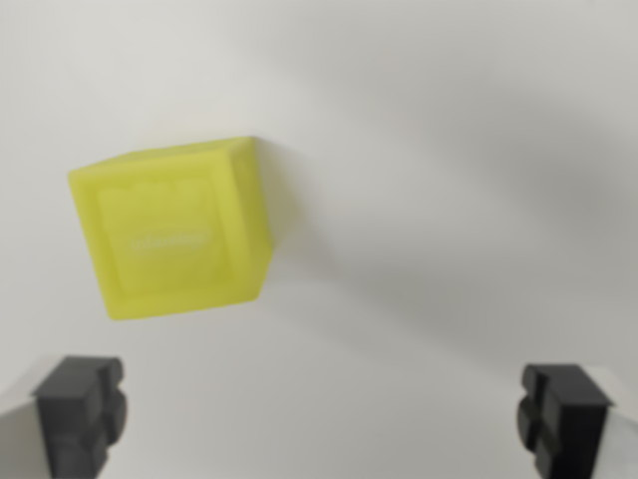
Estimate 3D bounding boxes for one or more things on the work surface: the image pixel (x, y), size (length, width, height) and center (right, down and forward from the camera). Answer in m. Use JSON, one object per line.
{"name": "yellow cube", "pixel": [183, 229], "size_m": [0.057, 0.056, 0.052], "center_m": [-0.051, -0.008, 0.200]}

